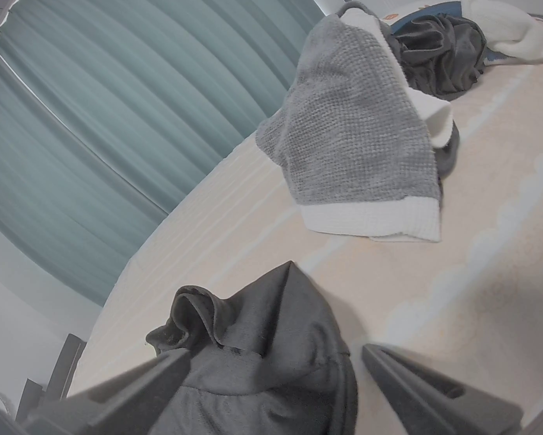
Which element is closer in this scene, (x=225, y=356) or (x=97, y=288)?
(x=225, y=356)

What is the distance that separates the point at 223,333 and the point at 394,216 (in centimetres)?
13.5

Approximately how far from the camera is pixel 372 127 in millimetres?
115

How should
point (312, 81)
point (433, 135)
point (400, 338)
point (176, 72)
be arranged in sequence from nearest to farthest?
point (400, 338) → point (433, 135) → point (312, 81) → point (176, 72)

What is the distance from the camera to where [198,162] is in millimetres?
1337

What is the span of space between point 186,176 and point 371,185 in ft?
4.702

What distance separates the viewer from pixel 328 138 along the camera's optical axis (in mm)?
140

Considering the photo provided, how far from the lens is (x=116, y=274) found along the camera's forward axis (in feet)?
5.414

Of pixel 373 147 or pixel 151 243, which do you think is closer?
pixel 373 147

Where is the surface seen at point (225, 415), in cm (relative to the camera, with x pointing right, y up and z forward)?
(-2.7, -11.4, 8.3)

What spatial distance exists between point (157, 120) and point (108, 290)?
1.822m

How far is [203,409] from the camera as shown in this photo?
0.305 ft

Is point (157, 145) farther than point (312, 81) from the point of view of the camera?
Yes

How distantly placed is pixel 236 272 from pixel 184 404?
0.131m

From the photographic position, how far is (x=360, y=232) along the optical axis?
0.418 feet

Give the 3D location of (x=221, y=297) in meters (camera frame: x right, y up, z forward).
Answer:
(-0.051, -0.079, 0.190)

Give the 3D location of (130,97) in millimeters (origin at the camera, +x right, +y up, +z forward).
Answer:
(-880, 796, 1047)

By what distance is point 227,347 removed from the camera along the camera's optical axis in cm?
12.0

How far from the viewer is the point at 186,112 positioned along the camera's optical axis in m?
1.173

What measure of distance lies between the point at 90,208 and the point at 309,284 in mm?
1912

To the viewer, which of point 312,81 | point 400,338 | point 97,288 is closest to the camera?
point 400,338

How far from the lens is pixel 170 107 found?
1138 mm
